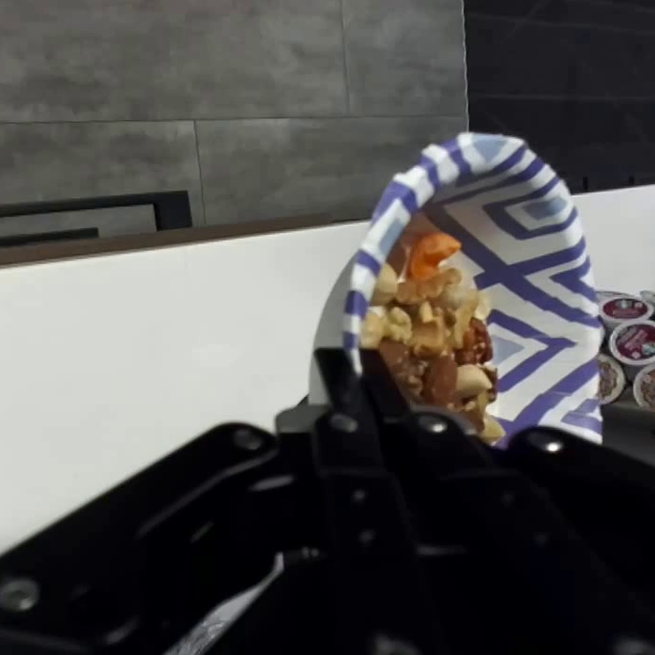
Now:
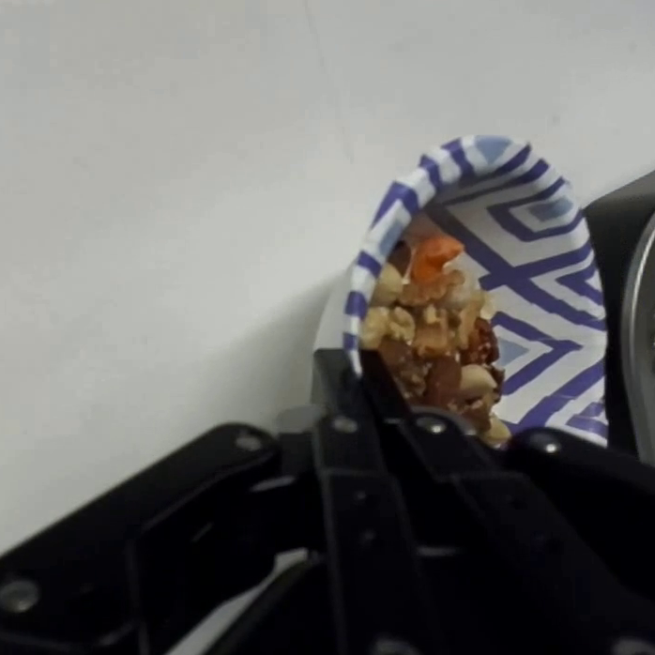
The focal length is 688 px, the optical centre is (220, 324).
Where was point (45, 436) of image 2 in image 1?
[39, 437]
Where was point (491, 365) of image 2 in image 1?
moved
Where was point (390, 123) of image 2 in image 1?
[224, 328]
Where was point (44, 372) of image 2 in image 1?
[45, 410]
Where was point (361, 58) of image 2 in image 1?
[215, 299]
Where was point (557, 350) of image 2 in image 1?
moved
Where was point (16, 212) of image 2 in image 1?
[49, 346]
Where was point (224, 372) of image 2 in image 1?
[120, 426]
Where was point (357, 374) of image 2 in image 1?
on the gripper
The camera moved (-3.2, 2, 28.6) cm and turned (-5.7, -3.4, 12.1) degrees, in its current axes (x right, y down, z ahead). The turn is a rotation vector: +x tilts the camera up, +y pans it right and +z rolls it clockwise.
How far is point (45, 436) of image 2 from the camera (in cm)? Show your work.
Match in image 1: (39, 437)
Lens distortion: small
Corrected for the turn = (39, 437) rotated by (5.7, 3.4, -12.1) degrees = (104, 397)
Shift in x = 104 - 45 = 59 px
Pixels from centre = 104 - 220 = -116 px
Depth = (focal length * move right - pixels from centre * move ahead) / shift = (688 * (-3.2) - (-116) * 28.6) / 59 = (-2201.6 - (-3317.6)) / 59 = 1116 / 59 = 18.9 cm
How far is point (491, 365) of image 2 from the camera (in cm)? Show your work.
Match in image 1: it moved, so can't triangulate
Estimated depth ≈ 20.8 cm
